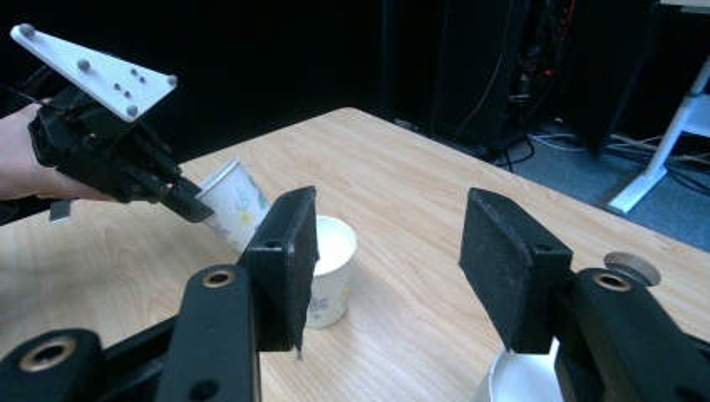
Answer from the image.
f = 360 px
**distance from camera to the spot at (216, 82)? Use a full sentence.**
The range from the camera to the spot at (216, 82) is 1090 millimeters.

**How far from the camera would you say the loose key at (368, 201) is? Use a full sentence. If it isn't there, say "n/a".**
n/a

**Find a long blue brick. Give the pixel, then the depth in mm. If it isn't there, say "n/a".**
n/a

